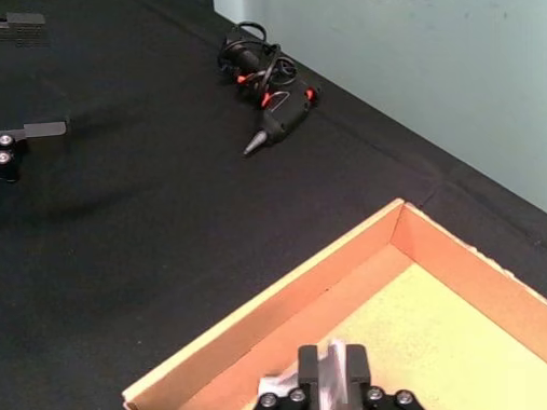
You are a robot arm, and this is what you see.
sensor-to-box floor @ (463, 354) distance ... 9.6 inches
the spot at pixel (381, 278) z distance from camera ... 11.0 inches
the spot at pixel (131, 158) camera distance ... 13.8 inches
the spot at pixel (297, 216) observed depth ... 12.5 inches
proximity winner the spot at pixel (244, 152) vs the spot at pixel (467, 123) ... The spot at pixel (244, 152)
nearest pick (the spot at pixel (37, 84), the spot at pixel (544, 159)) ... The spot at pixel (37, 84)
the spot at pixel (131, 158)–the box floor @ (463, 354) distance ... 11.1 inches
